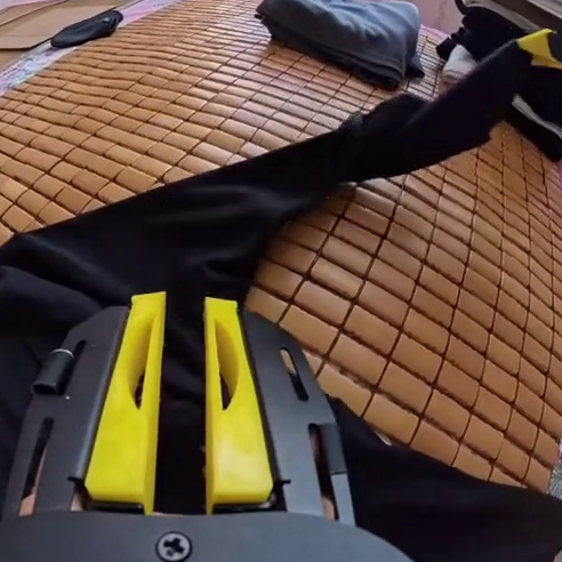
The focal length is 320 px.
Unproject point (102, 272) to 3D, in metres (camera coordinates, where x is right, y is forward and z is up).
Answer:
(-0.155, 0.253, 0.009)

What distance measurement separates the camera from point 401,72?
0.503m

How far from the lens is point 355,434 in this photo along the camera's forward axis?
0.732 ft

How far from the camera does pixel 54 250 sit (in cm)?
24.3

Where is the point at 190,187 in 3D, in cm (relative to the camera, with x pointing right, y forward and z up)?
(-8.7, 30.6, 9.4)

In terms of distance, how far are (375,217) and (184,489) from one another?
1.016 feet

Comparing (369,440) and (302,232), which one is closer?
(369,440)

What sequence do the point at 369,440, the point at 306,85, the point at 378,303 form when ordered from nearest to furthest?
the point at 369,440 → the point at 378,303 → the point at 306,85

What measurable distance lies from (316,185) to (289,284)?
0.114m

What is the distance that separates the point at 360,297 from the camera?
0.975ft

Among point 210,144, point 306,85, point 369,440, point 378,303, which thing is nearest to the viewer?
point 369,440

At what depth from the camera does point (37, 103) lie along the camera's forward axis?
412 millimetres

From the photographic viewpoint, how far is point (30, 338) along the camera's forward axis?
0.719 feet

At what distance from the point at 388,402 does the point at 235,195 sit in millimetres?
230

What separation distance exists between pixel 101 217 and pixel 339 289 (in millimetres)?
238

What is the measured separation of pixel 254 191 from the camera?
31.4cm

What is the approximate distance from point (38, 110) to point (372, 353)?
613 millimetres

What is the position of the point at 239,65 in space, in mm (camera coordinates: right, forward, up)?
(-51, 497, 377)

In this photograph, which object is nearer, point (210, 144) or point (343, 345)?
point (343, 345)

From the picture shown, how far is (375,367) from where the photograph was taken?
0.267 meters

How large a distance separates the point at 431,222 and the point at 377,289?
124mm

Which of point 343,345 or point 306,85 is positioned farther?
point 306,85

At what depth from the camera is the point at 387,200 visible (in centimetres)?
36.2
